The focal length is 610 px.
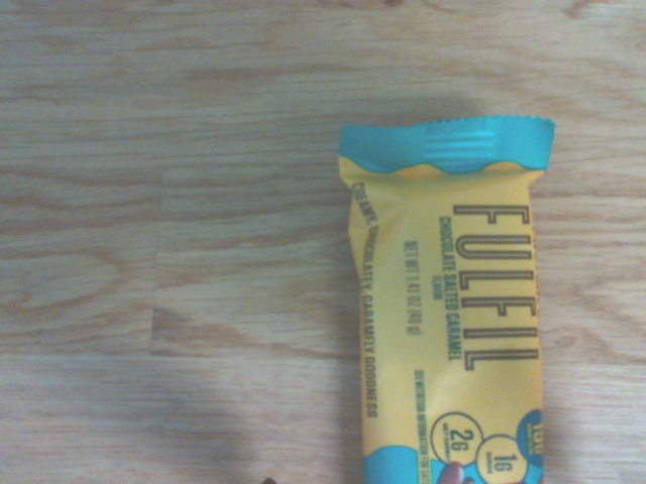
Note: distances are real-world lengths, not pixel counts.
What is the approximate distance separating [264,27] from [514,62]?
75mm

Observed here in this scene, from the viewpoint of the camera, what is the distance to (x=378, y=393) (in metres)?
0.15

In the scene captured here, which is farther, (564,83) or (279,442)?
(564,83)

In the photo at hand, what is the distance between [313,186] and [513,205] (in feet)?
0.18

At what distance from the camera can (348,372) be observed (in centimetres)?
16.6

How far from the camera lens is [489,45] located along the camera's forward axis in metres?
0.18

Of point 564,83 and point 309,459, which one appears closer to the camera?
point 309,459

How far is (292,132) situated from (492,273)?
0.226ft

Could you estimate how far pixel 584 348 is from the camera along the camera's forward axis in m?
0.17

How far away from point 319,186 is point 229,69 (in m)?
0.04

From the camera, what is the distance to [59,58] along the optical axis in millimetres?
178

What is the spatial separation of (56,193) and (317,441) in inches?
3.89

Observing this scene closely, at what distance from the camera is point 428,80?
18.1 cm

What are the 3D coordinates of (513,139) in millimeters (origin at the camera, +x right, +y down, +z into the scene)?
(50, -26, 163)

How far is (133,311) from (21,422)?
0.131 feet

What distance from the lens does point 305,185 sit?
0.573 feet

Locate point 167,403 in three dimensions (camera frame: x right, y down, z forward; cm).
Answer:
(-4.2, 4.4, 16.3)

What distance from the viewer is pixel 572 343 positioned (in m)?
0.17

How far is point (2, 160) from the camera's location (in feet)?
0.56

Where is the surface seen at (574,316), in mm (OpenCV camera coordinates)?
(69, 22, 171)
